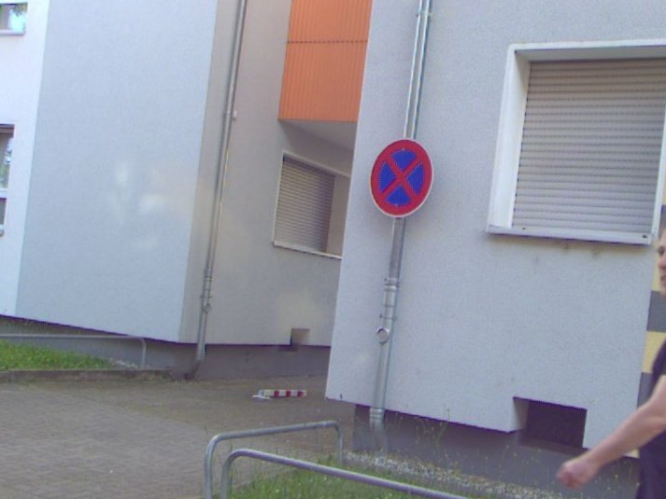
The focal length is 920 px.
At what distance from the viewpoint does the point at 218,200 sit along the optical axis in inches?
483

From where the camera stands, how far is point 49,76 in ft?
44.4

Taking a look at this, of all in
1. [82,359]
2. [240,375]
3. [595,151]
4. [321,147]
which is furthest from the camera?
[321,147]

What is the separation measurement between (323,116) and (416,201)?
6.31m

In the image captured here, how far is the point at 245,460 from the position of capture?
744 centimetres

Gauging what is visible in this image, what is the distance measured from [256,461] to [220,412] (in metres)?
2.55

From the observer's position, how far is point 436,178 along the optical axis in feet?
23.1

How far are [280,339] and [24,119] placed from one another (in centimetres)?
473

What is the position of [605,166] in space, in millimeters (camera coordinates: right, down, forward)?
(2024, -588, 6744)

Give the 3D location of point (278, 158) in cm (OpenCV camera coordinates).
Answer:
(-76, -127, 1364)

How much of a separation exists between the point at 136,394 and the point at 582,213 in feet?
19.6

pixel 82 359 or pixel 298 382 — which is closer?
pixel 82 359

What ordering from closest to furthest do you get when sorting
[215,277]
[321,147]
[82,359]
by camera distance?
1. [82,359]
2. [215,277]
3. [321,147]

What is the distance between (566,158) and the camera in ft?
22.7

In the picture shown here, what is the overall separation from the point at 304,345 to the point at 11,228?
4633 mm

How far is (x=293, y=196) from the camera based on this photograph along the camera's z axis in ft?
48.0

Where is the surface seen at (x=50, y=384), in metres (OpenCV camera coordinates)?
(-3.16, 1.49, 10.61)

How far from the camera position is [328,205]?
15529 millimetres

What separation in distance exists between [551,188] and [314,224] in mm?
8482

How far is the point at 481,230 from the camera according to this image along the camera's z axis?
6.93 m

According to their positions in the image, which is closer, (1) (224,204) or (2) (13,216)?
(1) (224,204)

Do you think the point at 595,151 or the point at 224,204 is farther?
the point at 224,204

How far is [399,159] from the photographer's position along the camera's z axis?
23.6 ft
